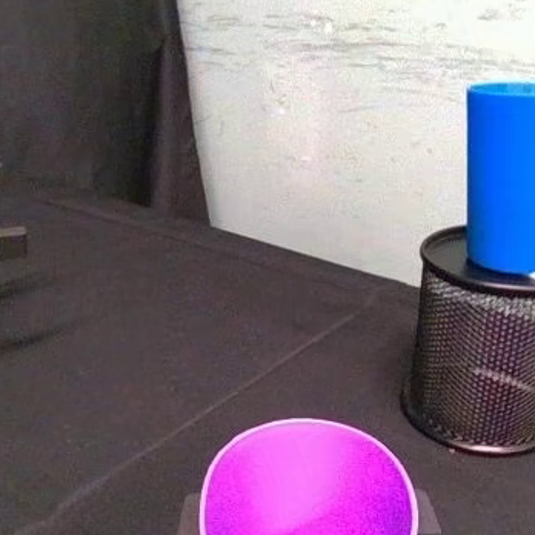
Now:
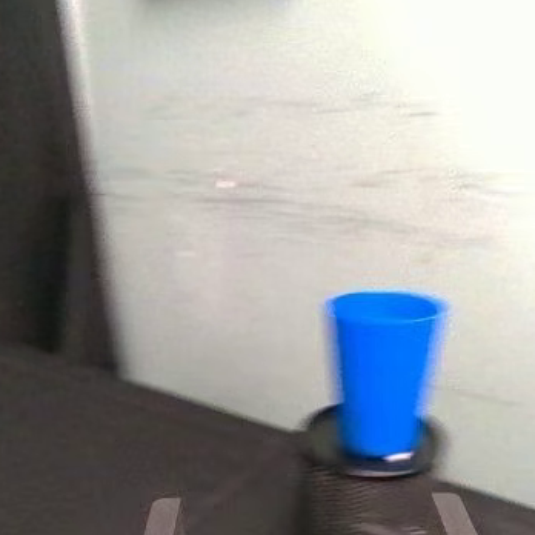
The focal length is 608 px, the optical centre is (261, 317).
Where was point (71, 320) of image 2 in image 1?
[161, 184]
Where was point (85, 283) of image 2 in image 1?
[175, 145]
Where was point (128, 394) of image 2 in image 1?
[223, 242]
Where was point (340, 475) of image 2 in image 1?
[463, 289]
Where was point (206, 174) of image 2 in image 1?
[307, 16]
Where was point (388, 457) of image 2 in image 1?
[525, 274]
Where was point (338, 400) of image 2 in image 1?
[469, 208]
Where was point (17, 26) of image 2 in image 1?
out of view
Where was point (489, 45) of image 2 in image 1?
out of view
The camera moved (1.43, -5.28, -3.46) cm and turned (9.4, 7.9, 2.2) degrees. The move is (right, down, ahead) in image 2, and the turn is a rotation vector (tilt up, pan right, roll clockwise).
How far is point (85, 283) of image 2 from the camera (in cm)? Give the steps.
Same point in image 1: (175, 145)
Lens distortion: small
Without the rotation = (175, 145) rotated by (-9.4, -7.9, -2.2) degrees = (87, 250)
Disparity in y = 250 - 283 = -33 px
Pixels from centre = 250 - 317 = -67 px
Depth = (focal length * move down - pixels from centre * move ahead) / disparity = (608 * (-5.28) - (-67) * (-3.46)) / (-33) = (-3210.24 - 231.82) / (-33) = -3442.06 / (-33) = 104.3 cm
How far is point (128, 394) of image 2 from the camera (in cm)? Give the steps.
Same point in image 1: (223, 242)
Lens distortion: small
Without the rotation = (223, 242) rotated by (-9.4, -7.9, -2.2) degrees = (137, 345)
Disparity in y = 345 - 394 = -49 px
Pixels from centre = 345 - 317 = 28 px
Depth = (focal length * move down - pixels from centre * move ahead) / disparity = (608 * (-5.28) - 28 * (-3.46)) / (-49) = (-3210.24 - (-96.88)) / (-49) = -3113.36 / (-49) = 63.5 cm
